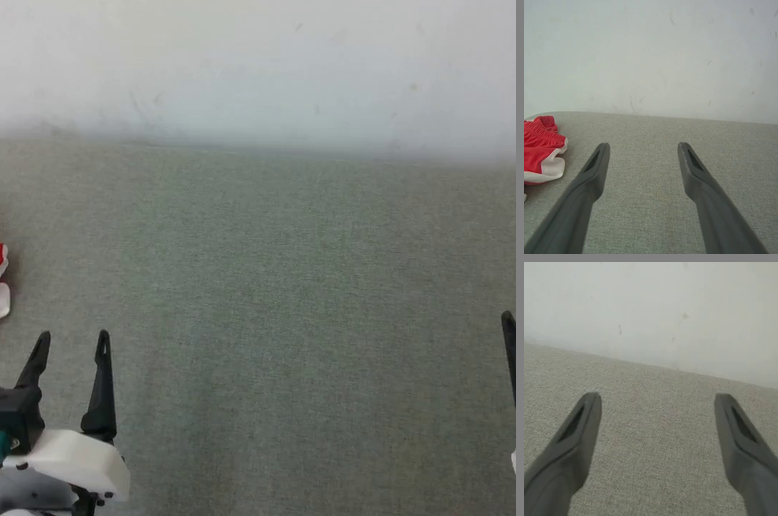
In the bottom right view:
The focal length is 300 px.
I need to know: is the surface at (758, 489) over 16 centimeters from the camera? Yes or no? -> no
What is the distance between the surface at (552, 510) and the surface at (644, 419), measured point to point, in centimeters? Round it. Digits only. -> 26
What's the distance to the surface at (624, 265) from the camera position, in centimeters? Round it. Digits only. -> 50
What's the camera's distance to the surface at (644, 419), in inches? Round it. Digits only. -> 13
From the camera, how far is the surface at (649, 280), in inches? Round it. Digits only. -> 20
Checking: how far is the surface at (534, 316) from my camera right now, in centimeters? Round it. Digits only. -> 62
